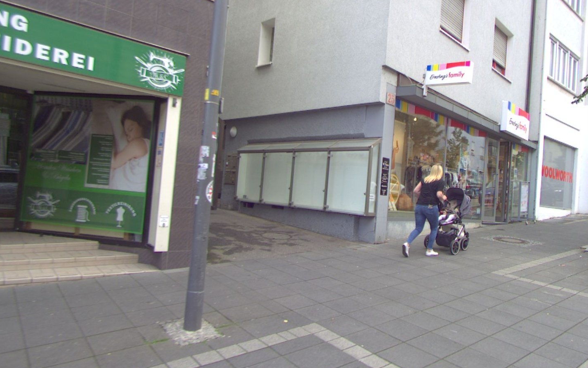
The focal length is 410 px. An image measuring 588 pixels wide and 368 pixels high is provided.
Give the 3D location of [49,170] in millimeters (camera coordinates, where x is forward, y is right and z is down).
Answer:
(6839, -3878, -204)

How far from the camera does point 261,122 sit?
1113cm

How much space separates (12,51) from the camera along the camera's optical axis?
15.6 feet

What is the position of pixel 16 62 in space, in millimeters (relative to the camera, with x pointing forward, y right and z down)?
(4814, -3098, -1310)

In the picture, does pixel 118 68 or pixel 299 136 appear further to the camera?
pixel 299 136

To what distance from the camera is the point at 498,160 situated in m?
14.0

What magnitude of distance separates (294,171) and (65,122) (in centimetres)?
499

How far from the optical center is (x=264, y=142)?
36.0 ft

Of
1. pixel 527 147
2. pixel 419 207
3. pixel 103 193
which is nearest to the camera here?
pixel 103 193

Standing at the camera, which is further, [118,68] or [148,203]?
[148,203]

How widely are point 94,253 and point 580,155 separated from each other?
1755 centimetres

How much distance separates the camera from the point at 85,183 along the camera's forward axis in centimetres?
646

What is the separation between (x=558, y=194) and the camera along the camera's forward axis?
581 inches

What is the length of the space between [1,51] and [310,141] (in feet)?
20.2

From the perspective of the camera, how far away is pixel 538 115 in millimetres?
13583

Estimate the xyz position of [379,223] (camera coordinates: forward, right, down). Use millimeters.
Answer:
(8163, 1732, 767)

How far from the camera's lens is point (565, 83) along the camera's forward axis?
14654 mm

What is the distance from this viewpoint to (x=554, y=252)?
7707 millimetres

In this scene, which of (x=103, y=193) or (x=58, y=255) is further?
(x=103, y=193)

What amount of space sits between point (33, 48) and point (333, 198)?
5.98 m

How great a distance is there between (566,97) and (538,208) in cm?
469

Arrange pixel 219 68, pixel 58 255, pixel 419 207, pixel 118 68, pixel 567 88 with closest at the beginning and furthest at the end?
pixel 219 68
pixel 118 68
pixel 58 255
pixel 419 207
pixel 567 88

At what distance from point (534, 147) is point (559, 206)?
2.99 meters
